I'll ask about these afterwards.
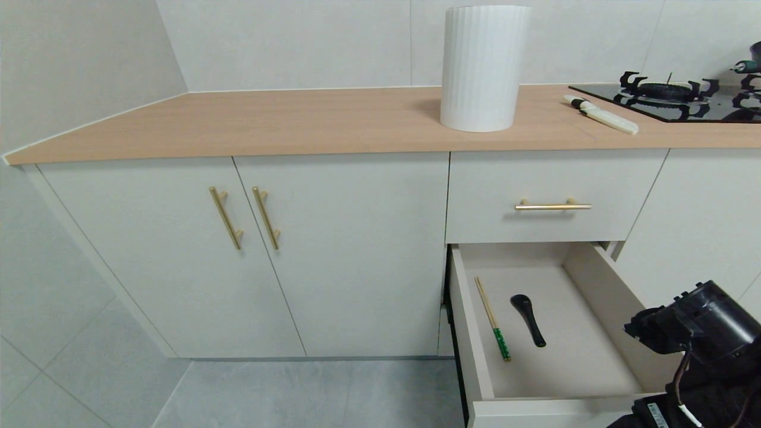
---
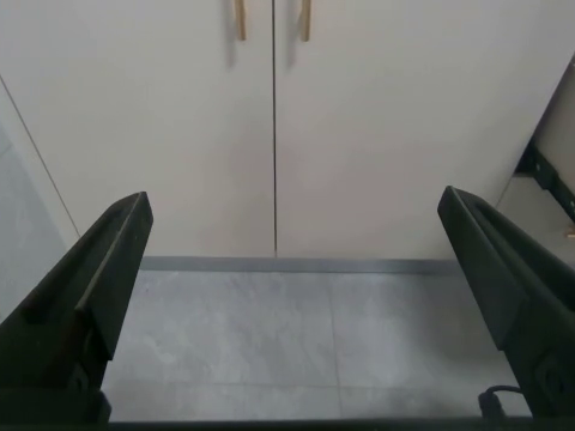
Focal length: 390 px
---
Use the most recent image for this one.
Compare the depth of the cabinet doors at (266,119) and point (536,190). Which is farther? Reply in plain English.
The farther one is point (536,190).

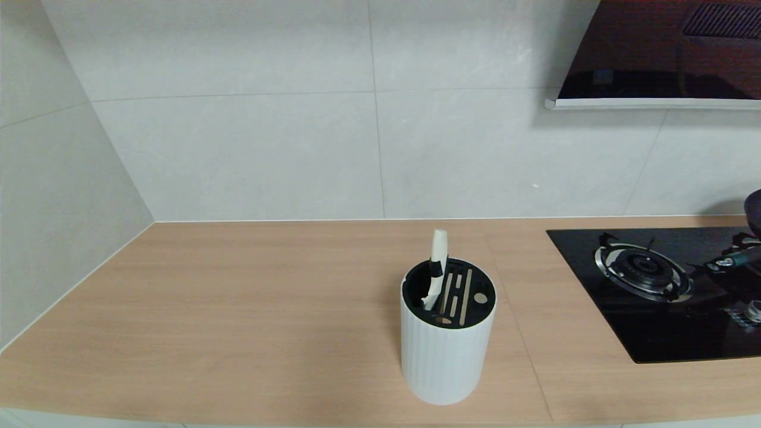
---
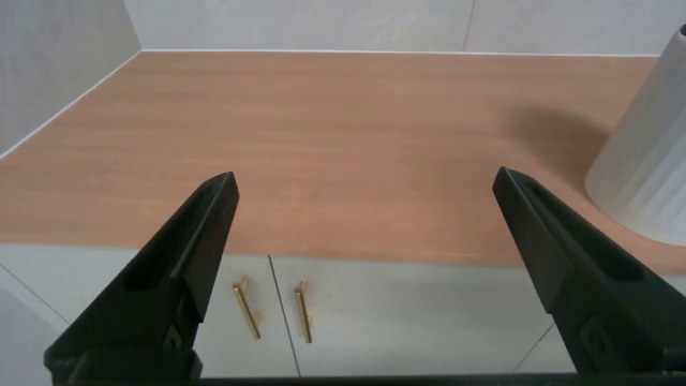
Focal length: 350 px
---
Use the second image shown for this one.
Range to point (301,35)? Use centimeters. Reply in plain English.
Somewhere near 48.7 centimeters.

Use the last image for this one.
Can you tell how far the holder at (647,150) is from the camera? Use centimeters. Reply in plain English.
The camera is 33.7 centimeters from the holder at (647,150).

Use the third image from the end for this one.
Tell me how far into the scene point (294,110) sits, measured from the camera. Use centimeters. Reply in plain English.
Close to 56.8 centimeters.

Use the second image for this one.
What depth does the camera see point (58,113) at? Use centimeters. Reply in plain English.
Around 55.7 centimeters.

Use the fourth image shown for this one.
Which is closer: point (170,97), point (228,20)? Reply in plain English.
Closer: point (170,97)

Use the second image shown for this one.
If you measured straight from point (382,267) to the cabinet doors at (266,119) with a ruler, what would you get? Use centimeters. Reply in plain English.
Approximately 49.2 centimeters.

